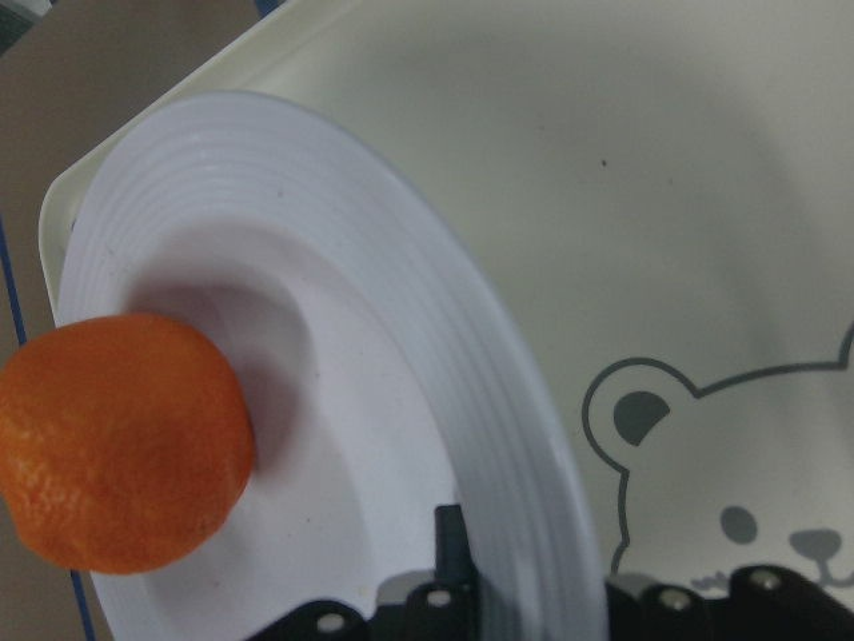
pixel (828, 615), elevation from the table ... 7.4 cm
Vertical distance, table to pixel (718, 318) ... 0.0 cm
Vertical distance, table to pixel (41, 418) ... 11.1 cm
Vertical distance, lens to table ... 18.4 cm
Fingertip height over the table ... 4.7 cm
